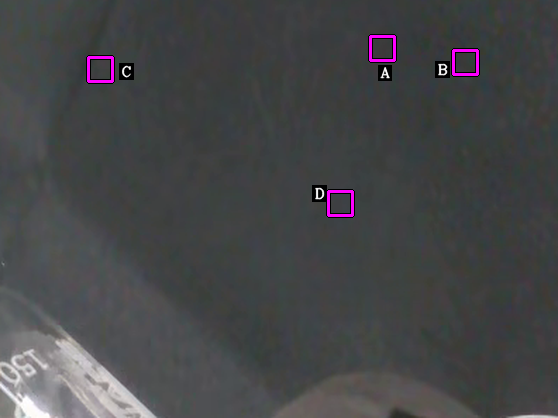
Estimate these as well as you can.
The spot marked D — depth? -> 26.1 cm
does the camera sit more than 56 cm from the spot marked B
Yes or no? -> no
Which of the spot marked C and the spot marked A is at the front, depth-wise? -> the spot marked A
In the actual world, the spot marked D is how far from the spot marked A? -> 4.6 cm
